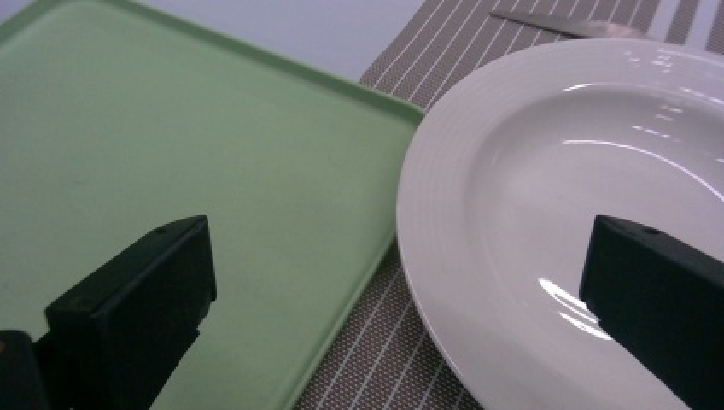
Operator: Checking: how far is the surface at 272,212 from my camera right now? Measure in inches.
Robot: 8.3 inches.
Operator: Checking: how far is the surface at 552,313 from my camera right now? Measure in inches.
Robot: 6.5 inches.
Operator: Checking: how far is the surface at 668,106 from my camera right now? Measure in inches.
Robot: 7.5 inches.
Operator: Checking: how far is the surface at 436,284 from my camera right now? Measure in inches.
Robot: 6.0 inches.
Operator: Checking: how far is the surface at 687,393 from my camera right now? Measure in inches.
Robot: 2.6 inches.
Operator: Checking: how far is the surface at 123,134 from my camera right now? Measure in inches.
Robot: 9.9 inches.
